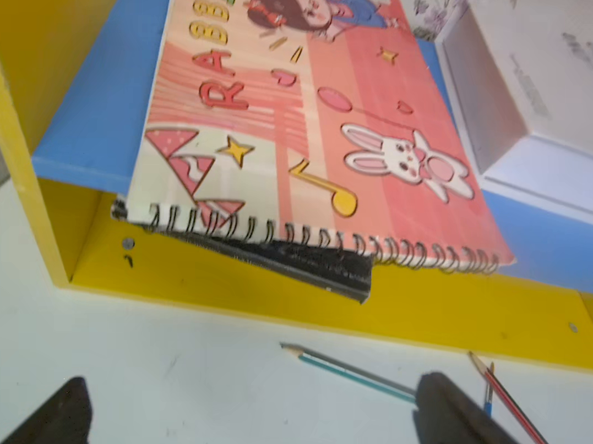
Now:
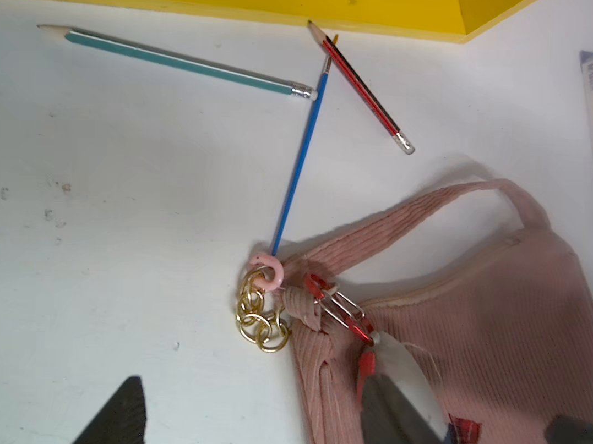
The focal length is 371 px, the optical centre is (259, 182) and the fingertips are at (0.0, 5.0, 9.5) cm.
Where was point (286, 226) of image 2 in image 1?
out of view
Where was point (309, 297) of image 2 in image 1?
out of view
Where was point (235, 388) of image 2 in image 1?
out of view
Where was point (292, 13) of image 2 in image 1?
[457, 346]
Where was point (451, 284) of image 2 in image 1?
out of view
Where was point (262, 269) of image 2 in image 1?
out of view
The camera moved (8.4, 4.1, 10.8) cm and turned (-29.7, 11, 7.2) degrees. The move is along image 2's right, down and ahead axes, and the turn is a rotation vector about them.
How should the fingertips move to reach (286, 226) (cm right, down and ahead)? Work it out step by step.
Same point in image 1: out of view, so can't triangulate
Estimated depth ≈ 23.5 cm
Right of the camera = (x - centre x) × depth / focal length = (286 - 259) × 23.5 / 371 = 1.7 cm
Down from the camera = (y - centre y) × depth / focal length = (226 - 182) × 23.5 / 371 = 2.8 cm
Offset = (right, down, depth) - fingertips = (1.7, 2.8, 23.5) - (0.0, 5.0, 9.5) = (1.7, -2.2, 14.0) cm
If I closed now, would that point be between the fingertips? no
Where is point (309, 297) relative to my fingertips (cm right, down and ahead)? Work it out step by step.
Same point in image 1: out of view, so can't triangulate
Estimated depth ≈ 21.0 cm
Right of the camera ≈ 2.9 cm
Down from the camera ≈ 6.1 cm
Offset = (right, down, depth) - fingertips = (2.9, 6.1, 21.0) - (0.0, 5.0, 9.5) = (2.9, 1.1, 11.5) cm
If I closed now, would that point be between the fingertips? no
